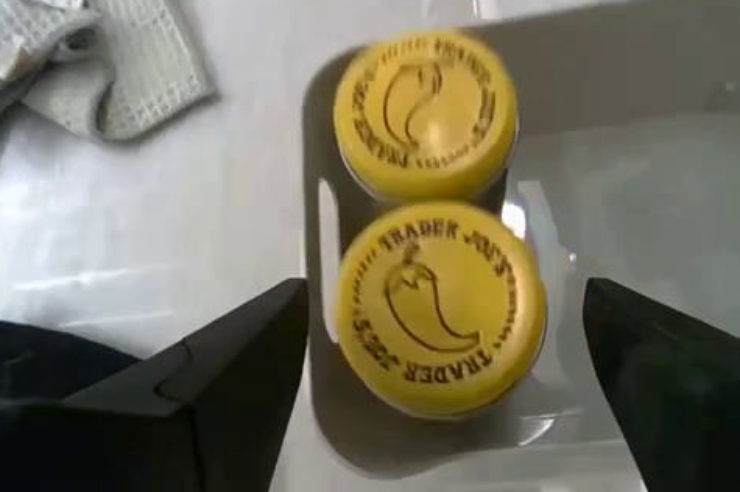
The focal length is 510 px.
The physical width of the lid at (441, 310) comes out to 46 millimeters.
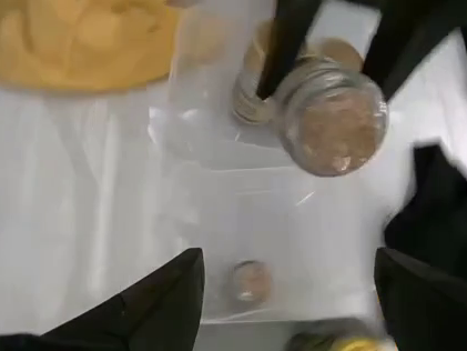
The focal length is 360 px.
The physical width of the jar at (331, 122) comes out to 44 millimeters.
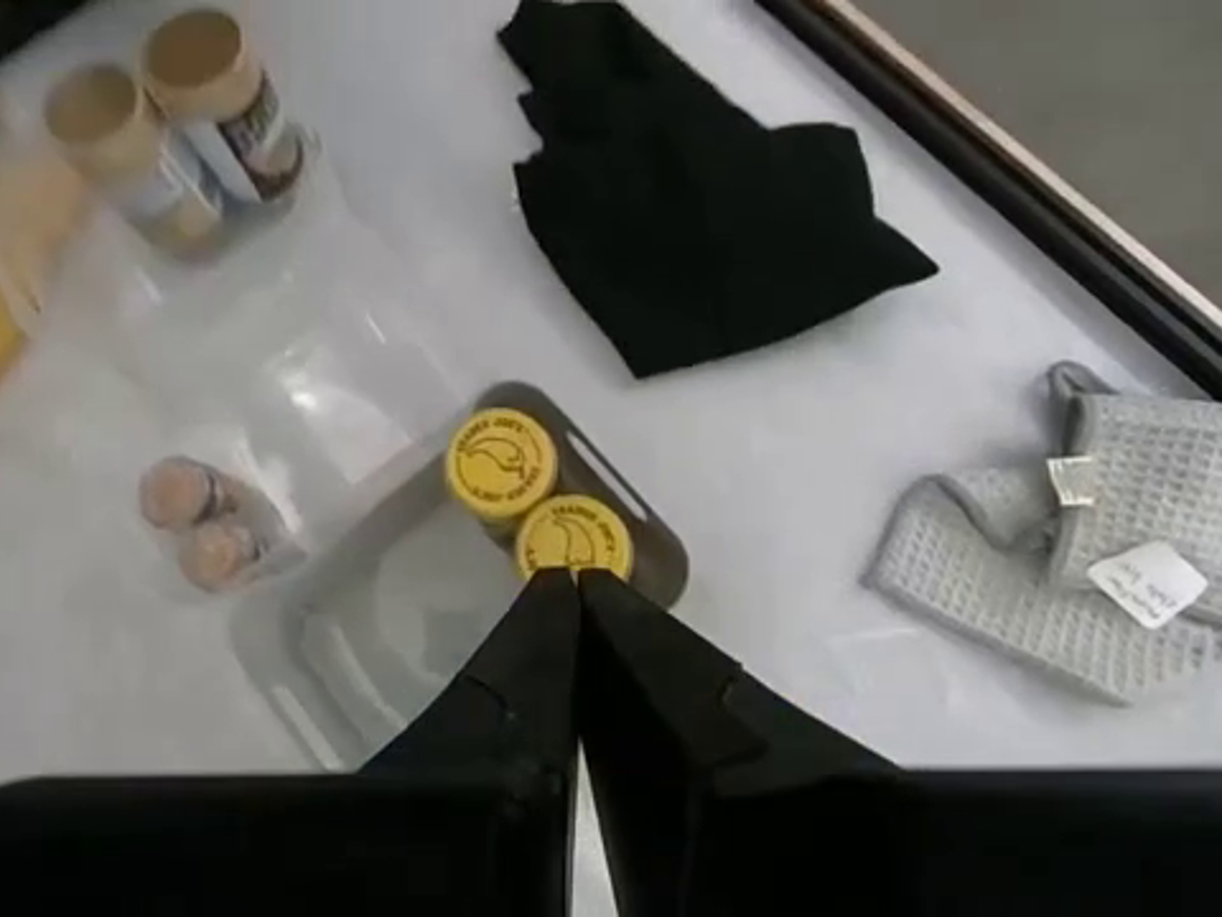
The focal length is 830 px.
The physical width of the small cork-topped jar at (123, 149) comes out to 51 millimeters.
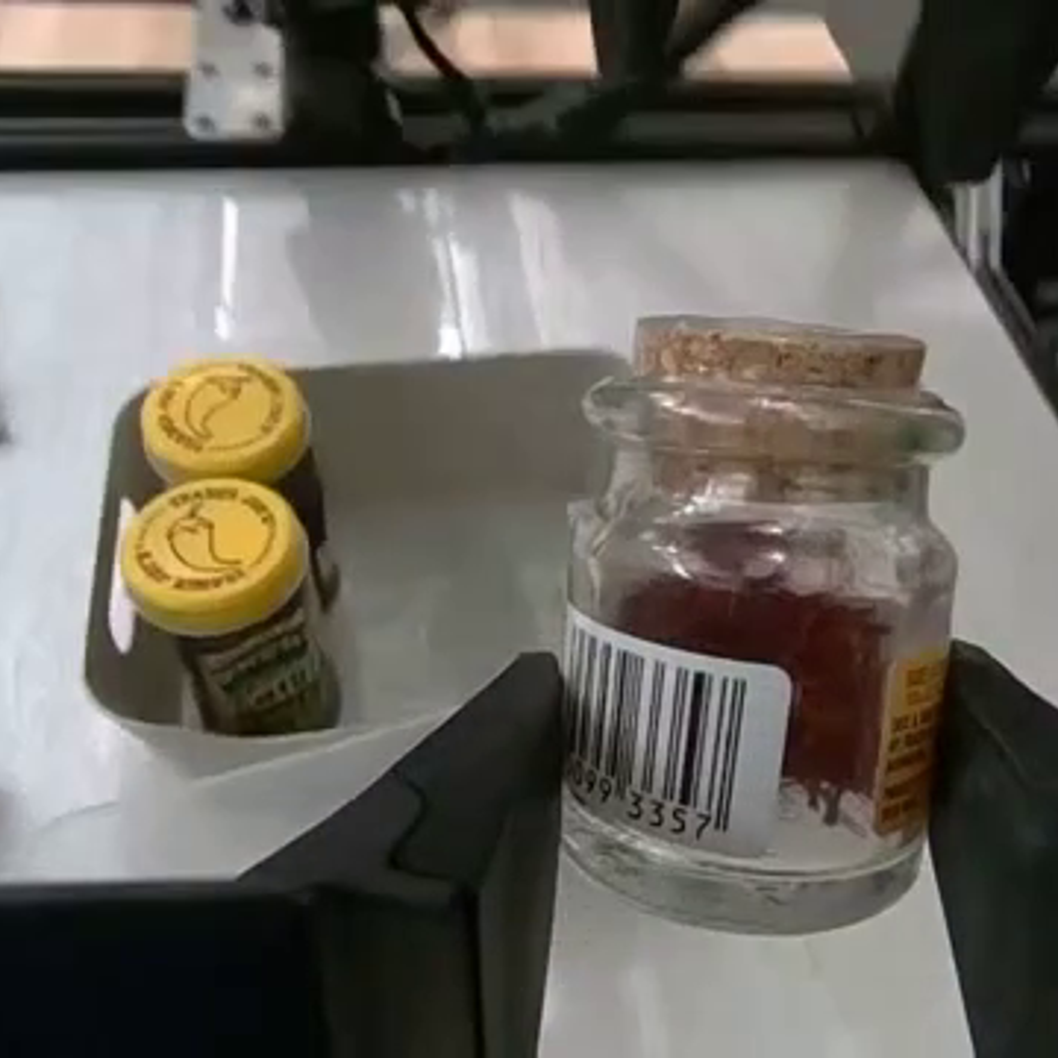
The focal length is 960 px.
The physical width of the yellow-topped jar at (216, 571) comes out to 44 millimeters.
